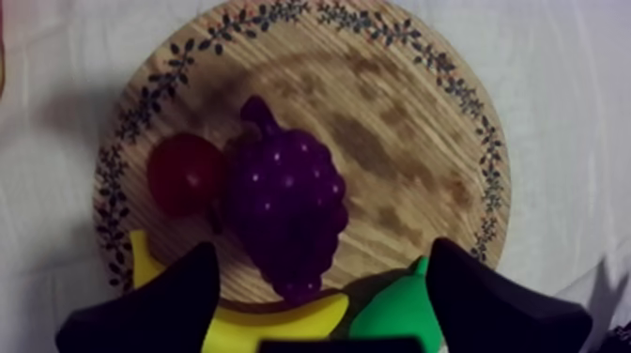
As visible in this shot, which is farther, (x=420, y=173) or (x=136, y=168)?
(x=420, y=173)

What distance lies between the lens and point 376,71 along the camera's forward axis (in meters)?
0.256

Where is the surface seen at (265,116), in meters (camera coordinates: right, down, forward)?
(-0.028, -0.036, 0.204)

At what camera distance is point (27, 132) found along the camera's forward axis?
0.205 metres

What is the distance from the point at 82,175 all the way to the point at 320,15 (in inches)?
8.04

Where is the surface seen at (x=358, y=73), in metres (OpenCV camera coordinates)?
(0.031, -0.076, 0.254)

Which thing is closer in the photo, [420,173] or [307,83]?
[307,83]

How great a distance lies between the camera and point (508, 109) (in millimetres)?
291

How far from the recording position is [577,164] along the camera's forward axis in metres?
0.319

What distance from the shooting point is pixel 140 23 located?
221 mm

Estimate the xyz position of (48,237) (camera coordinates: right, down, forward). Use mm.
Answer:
(-198, 43, 214)

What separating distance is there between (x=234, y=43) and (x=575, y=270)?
41.8 centimetres

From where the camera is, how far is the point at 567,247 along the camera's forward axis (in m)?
0.323

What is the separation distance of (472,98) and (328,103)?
12.0cm

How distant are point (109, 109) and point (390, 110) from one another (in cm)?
20.3

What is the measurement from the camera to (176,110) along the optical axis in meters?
0.225

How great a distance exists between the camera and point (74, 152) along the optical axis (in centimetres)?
21.6

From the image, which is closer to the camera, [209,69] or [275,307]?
[209,69]

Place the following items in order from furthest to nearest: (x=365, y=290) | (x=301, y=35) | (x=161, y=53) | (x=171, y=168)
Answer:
1. (x=365, y=290)
2. (x=301, y=35)
3. (x=161, y=53)
4. (x=171, y=168)

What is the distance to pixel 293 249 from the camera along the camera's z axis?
208 mm

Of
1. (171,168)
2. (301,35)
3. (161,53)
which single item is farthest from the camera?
(301,35)

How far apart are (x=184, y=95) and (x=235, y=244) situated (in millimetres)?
107

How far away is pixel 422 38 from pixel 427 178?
109 millimetres
